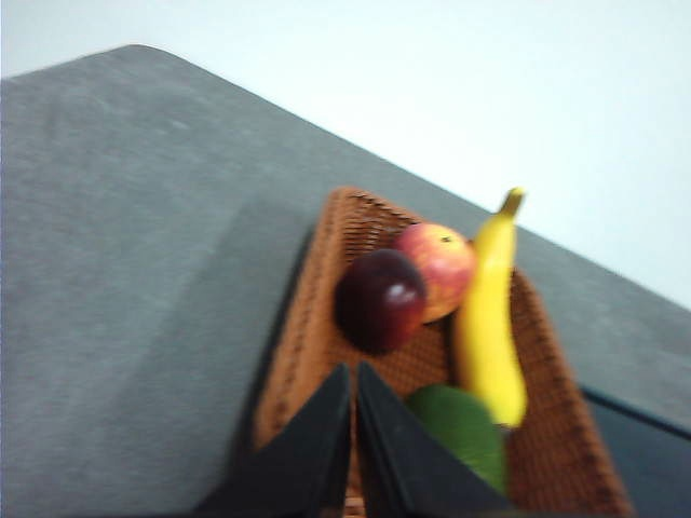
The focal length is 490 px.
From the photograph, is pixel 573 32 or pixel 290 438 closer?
pixel 290 438

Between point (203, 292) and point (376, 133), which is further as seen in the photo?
point (376, 133)

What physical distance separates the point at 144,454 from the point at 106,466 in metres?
0.016

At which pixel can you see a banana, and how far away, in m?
(490,313), 0.366 m

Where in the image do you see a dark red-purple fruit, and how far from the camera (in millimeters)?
(379,299), 308 millimeters

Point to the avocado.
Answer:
[468,431]

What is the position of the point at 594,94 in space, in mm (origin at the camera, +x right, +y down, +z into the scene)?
(321, -221, 659)

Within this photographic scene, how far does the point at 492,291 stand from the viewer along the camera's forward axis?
0.378 metres

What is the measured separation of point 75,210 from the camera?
32.0 centimetres

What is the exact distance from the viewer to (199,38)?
63.8 centimetres

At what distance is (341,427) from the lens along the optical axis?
0.096 m

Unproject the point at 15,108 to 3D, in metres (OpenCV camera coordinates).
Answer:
(-0.263, -0.118, 0.382)

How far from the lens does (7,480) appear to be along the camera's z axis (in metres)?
0.185

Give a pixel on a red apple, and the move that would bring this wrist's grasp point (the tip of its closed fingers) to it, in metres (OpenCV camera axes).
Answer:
(438, 268), offset (0.061, -0.024, 0.231)

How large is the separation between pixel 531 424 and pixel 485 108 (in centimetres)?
48.2

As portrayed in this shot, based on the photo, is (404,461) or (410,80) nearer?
(404,461)

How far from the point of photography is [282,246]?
402 millimetres

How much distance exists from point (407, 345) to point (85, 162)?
0.908 feet

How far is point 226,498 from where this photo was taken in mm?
70

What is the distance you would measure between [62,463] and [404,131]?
59.3cm

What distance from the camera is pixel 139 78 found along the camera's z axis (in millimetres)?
549
